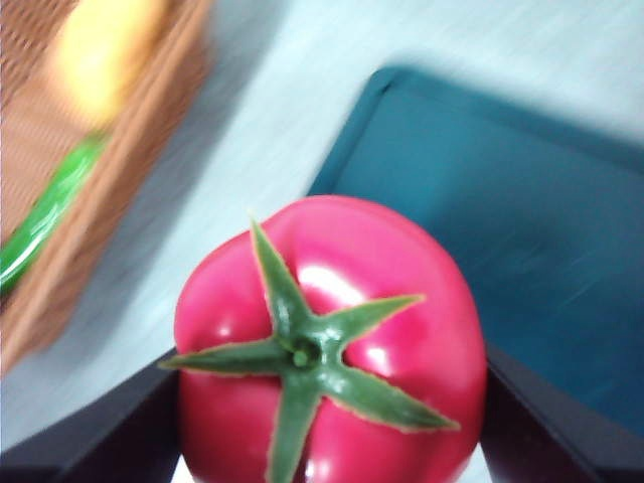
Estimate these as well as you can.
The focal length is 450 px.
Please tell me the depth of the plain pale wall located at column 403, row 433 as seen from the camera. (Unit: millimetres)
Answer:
I don't see the plain pale wall anywhere in the frame.
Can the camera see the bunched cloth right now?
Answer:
no
